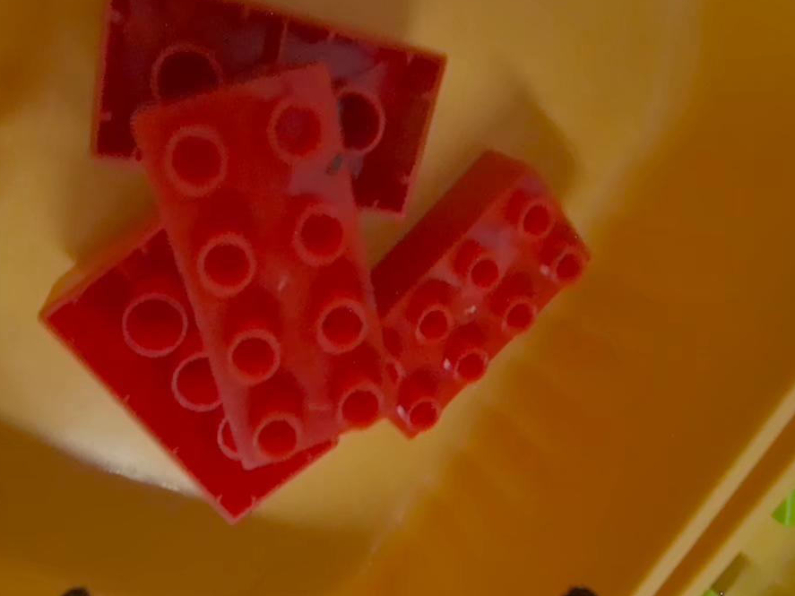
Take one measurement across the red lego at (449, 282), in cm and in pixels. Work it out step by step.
Real size ≈ 3.4 cm
Edges: (404, 238), (508, 341)
Size in pixels = √((508 − 404)² + (341 − 238)²) = 146 px
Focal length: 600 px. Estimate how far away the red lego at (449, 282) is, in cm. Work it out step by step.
Distance = focal length × real size / size in pixels = 600 × 3.4 / 146 = 14.0 cm
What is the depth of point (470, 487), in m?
0.169
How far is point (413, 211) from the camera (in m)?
0.151
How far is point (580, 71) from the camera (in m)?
0.149
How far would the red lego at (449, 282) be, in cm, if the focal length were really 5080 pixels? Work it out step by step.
Distance = focal length × real size / size in pixels = 5080 × 3.4 / 146 = 118.3 cm
